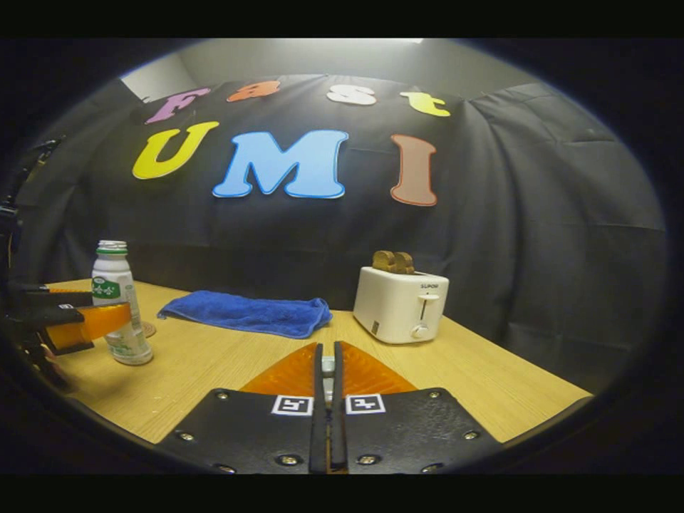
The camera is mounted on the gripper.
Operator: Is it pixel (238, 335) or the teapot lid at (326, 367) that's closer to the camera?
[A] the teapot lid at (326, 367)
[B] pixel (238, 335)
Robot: A
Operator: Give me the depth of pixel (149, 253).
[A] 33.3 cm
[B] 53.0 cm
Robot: B
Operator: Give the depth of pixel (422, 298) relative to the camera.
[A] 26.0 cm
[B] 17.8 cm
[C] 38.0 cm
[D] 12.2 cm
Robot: C
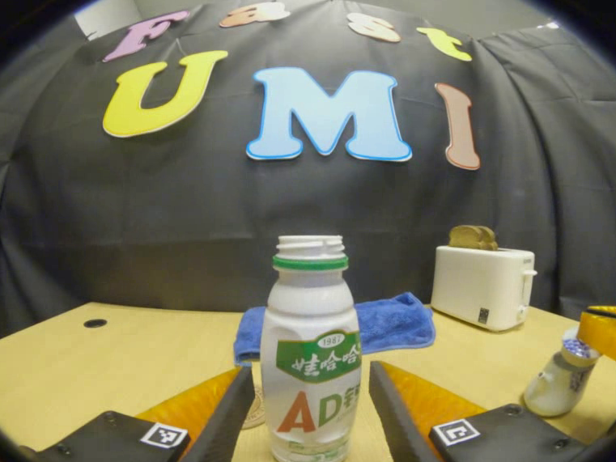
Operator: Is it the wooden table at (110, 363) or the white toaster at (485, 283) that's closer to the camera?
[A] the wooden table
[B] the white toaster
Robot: A
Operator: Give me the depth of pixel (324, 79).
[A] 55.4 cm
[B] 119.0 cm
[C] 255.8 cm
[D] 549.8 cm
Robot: A
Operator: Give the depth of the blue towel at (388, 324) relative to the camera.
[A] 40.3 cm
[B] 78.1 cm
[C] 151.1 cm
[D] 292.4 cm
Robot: A
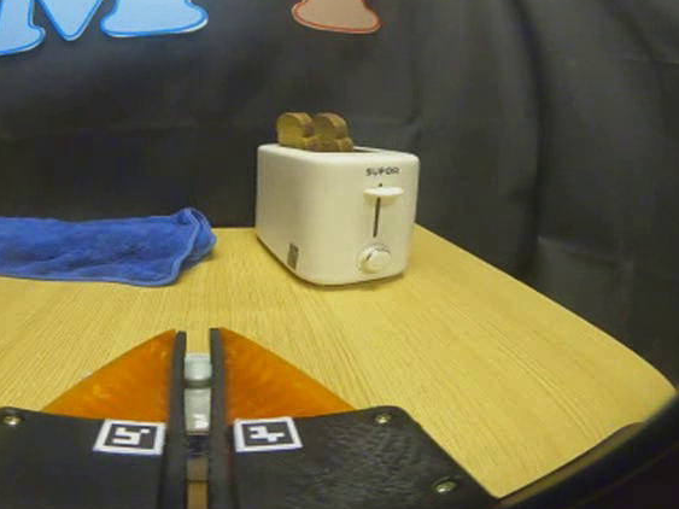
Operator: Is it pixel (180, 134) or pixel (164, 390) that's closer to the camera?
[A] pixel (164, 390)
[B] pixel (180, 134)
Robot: A
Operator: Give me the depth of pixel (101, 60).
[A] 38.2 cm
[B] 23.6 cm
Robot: A
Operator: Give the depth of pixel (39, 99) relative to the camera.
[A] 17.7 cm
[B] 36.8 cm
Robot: B
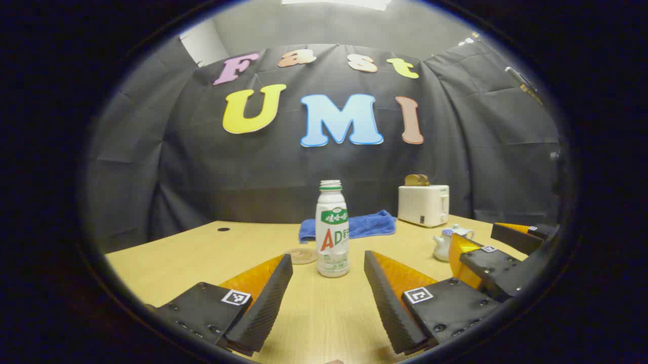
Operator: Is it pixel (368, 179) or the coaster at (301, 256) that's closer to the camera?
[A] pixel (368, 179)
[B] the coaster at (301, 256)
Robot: B
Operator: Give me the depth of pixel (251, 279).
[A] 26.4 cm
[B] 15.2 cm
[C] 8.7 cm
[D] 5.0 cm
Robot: C
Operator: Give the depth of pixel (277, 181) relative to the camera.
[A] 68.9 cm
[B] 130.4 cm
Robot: A
